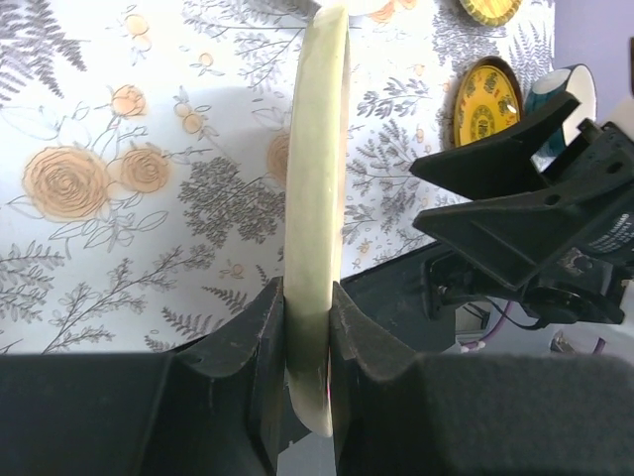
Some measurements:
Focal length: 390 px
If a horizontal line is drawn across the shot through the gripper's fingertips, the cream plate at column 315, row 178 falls above it.
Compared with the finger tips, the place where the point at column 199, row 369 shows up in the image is lower.
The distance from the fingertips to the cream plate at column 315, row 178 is 2.0 in.
